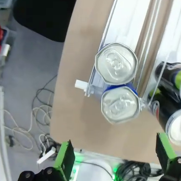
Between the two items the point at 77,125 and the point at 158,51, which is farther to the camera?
the point at 77,125

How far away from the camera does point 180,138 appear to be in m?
0.189

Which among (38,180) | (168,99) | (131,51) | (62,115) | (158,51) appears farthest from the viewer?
(62,115)

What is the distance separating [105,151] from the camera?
1.252 feet

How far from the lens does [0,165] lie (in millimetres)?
1536

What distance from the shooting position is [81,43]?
0.318 m

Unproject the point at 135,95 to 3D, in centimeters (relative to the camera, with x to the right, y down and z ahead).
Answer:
(5.6, 0.6, 18.5)

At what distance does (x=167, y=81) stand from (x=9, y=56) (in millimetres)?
1414

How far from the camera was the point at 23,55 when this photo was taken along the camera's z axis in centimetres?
126.6

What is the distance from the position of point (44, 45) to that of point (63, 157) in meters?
1.243

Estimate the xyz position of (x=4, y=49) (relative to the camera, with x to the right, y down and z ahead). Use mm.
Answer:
(-746, -348, 1153)

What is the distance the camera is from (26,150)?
59.92 inches

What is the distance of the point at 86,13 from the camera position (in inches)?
11.82

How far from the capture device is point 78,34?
31.4 cm

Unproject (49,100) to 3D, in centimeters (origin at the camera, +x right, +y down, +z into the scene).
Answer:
(-36.9, 8.9, 133.1)

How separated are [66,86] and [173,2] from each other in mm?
306

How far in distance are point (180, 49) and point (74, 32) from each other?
23.2 cm

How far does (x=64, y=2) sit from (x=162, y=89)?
728 mm

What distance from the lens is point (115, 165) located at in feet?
1.749

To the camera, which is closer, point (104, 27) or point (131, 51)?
point (131, 51)

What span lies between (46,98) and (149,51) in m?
1.158

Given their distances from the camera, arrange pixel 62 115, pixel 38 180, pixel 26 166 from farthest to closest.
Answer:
pixel 26 166
pixel 62 115
pixel 38 180

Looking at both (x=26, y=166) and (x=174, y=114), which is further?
(x=26, y=166)
